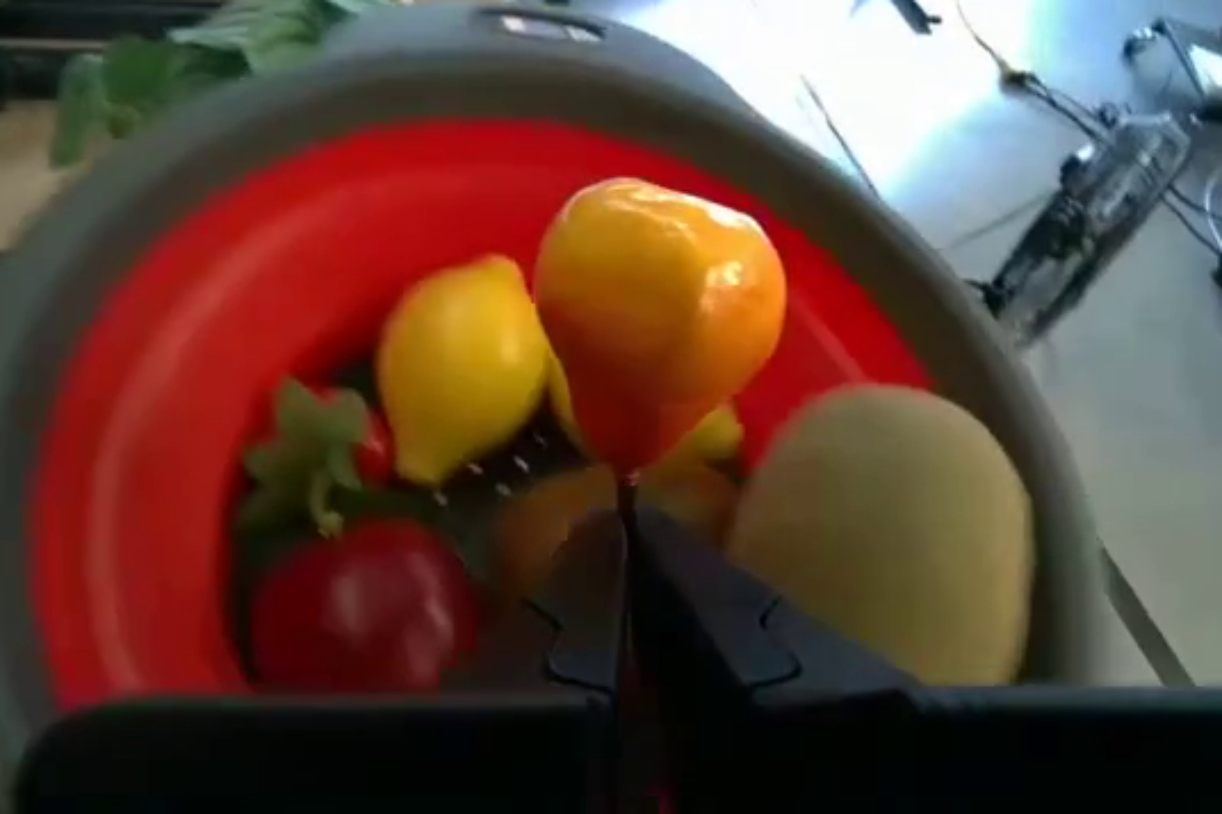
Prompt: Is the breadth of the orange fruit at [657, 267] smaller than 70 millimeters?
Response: yes

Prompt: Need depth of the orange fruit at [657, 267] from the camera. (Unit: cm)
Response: Maybe 8.8 centimeters.

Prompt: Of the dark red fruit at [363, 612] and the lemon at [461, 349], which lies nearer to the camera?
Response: The dark red fruit, I think.

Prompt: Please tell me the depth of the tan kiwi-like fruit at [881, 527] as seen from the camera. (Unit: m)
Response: I'd estimate 0.129 meters.

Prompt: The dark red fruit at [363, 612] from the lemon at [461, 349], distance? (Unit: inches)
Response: I'd say 2.6 inches.

